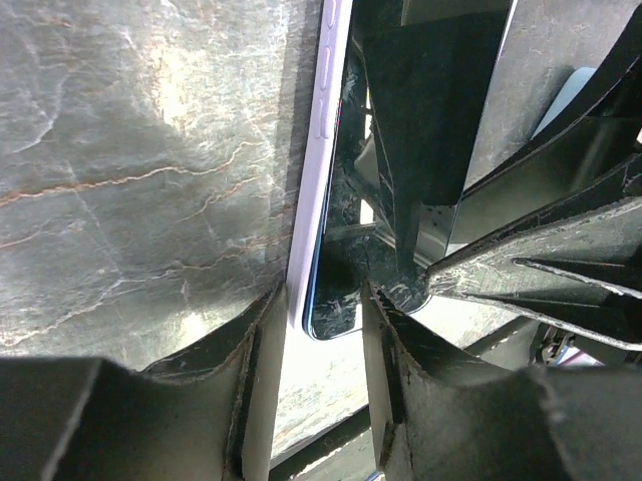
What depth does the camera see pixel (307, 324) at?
about 15.7 cm
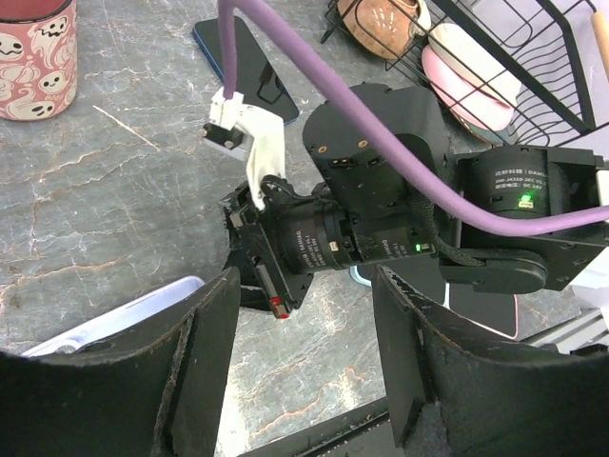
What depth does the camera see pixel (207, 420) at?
about 10.3 cm
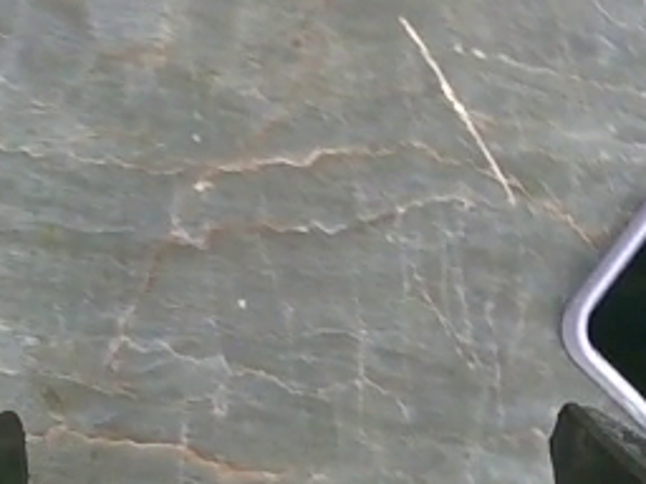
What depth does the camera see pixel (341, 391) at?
about 29.8 cm
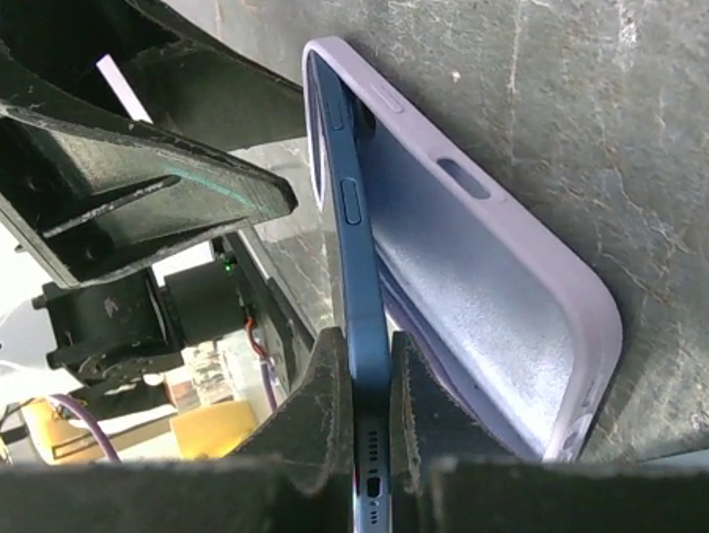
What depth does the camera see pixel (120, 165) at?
about 19.5 cm
